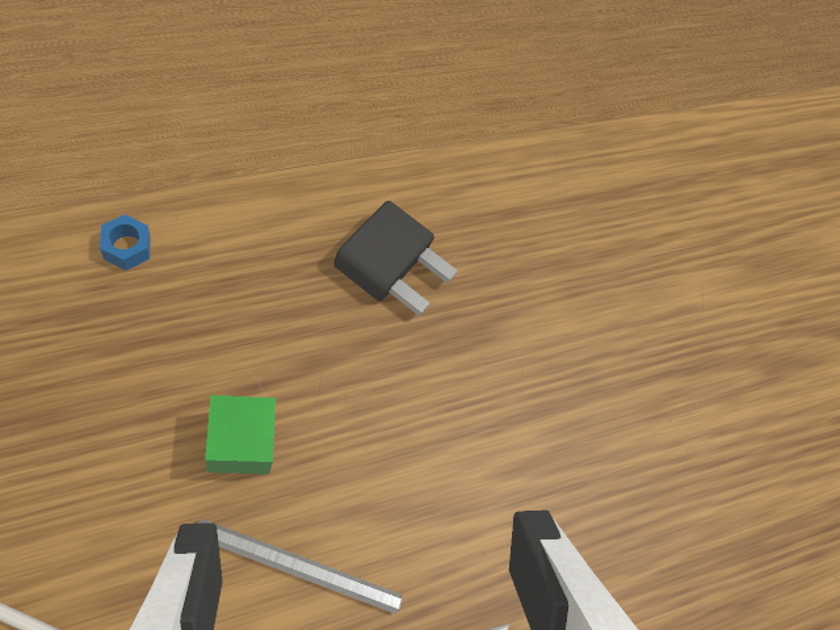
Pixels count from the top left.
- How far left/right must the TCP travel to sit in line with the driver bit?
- left by 14 mm
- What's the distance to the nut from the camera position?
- 287 mm
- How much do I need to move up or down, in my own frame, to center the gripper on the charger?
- up by 3 mm
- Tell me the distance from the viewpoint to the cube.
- 241 mm
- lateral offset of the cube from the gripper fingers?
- left by 37 mm
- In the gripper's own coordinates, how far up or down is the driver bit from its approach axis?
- down by 91 mm
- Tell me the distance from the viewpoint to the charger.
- 289 mm
